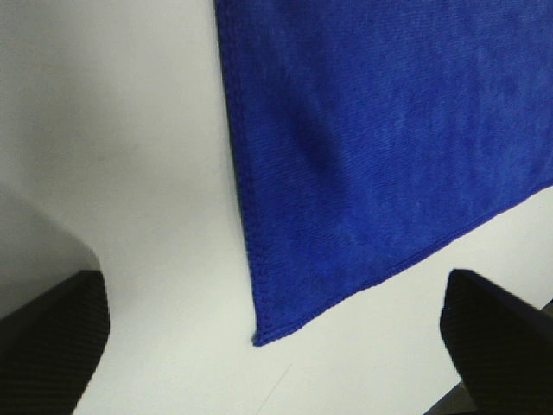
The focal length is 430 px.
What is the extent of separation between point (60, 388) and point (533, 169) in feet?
0.85

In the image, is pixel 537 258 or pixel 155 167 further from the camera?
pixel 537 258

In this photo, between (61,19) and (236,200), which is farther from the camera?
(236,200)

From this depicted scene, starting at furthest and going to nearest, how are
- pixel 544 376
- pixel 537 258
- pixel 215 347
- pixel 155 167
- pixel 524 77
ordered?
1. pixel 537 258
2. pixel 524 77
3. pixel 215 347
4. pixel 155 167
5. pixel 544 376

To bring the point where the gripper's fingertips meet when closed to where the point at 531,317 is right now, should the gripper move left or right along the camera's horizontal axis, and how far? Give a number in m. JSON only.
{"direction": "right", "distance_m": 0.054}

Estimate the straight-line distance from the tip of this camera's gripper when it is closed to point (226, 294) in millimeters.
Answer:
28

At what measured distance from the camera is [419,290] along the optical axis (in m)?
0.22

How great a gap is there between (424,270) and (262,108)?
134 mm

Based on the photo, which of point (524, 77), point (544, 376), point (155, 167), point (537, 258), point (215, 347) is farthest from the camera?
point (537, 258)

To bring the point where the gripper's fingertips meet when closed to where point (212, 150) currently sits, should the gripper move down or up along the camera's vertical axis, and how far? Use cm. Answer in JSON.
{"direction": "up", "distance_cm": 4.3}

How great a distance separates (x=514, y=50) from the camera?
0.20m

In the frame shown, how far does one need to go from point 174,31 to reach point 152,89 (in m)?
0.02

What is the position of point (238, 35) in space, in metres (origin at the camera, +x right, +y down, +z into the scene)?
(-0.010, -0.042, 0.116)

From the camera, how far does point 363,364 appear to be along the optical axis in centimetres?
20.4

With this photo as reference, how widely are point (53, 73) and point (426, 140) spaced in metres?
0.14

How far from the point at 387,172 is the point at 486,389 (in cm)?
8.8

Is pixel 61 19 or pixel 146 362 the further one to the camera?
pixel 146 362

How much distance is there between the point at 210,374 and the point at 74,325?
0.06m

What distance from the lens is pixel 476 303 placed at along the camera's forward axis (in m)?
0.10

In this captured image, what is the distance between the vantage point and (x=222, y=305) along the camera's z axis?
144 millimetres

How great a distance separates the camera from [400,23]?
0.15 meters

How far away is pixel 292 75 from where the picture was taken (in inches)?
5.12

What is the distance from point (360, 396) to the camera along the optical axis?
0.691 feet

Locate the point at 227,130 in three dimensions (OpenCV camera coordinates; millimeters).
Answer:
(-14, -17, 126)

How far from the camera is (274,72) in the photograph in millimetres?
126

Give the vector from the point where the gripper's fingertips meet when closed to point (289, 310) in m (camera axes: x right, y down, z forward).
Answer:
(0.005, 0.014, 0.039)

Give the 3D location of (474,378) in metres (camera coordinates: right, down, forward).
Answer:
(0.049, 0.047, 0.106)
